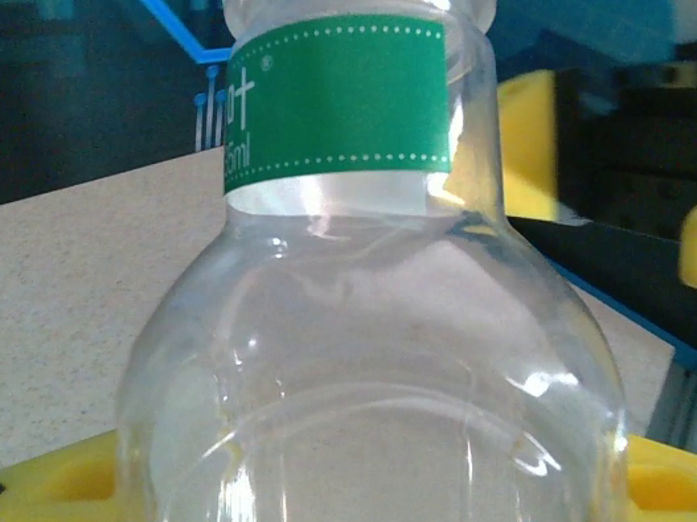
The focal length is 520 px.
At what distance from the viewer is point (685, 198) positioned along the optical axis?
0.553 ft

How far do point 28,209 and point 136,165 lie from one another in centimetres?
15.5

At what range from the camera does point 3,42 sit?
0.52m

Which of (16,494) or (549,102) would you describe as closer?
(16,494)

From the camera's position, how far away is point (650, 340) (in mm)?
690

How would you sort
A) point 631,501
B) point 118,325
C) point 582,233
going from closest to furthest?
1. point 631,501
2. point 118,325
3. point 582,233

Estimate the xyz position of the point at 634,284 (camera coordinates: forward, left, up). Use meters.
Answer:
(0.735, -0.418, -0.035)

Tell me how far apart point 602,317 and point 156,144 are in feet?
2.19

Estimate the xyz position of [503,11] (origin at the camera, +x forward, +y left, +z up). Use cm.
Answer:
(70.9, -22.0, 35.5)

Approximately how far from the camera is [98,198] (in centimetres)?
65.5

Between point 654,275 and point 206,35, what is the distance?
27.71 inches

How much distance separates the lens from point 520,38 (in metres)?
0.71

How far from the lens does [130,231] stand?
62.2cm

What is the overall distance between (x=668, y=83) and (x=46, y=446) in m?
0.47

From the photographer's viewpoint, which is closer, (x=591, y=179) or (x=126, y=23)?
(x=591, y=179)

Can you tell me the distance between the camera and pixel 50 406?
437 millimetres

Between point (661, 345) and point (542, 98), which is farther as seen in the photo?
point (661, 345)

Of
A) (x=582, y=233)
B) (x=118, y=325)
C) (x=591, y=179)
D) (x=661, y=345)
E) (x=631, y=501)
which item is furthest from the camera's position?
(x=582, y=233)

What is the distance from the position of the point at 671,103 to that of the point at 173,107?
2.180 ft

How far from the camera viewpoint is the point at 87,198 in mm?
650

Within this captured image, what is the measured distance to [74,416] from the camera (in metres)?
0.43

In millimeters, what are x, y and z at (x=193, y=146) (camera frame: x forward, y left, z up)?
(779, 232, 173)
